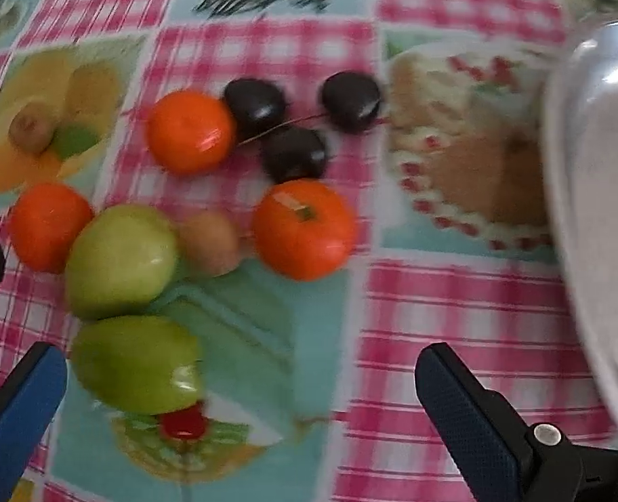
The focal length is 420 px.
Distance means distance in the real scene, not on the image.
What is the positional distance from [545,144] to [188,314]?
15.2 centimetres

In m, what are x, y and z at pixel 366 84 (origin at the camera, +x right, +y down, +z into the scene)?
(0.025, -0.067, 0.160)

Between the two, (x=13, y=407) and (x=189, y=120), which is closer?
(x=13, y=407)

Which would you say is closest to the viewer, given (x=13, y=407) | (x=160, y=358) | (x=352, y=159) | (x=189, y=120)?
(x=13, y=407)

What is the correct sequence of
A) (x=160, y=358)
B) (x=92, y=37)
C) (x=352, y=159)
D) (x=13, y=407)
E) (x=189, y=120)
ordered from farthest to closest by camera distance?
(x=92, y=37) > (x=352, y=159) > (x=189, y=120) > (x=160, y=358) > (x=13, y=407)

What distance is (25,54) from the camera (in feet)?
0.687

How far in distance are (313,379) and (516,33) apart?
0.661ft

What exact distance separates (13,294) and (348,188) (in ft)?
0.545

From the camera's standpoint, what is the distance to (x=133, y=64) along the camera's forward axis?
0.645ft

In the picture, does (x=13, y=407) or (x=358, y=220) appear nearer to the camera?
(x=13, y=407)

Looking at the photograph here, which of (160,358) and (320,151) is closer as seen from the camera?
(160,358)

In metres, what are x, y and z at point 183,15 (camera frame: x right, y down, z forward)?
(-0.068, -0.136, 0.203)

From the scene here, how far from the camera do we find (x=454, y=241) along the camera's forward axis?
16.0cm

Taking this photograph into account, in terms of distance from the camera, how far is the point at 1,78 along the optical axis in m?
0.207

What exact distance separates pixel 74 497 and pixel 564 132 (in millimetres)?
257

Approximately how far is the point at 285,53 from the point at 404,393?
162 millimetres

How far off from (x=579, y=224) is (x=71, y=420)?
0.236 meters

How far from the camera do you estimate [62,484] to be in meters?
0.139

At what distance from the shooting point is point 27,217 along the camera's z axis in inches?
5.50

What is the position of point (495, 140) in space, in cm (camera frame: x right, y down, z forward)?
(8.5, -4.7, 17.0)

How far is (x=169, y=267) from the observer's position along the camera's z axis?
0.143 metres

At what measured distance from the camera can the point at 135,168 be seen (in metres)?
0.179

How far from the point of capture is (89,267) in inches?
5.18
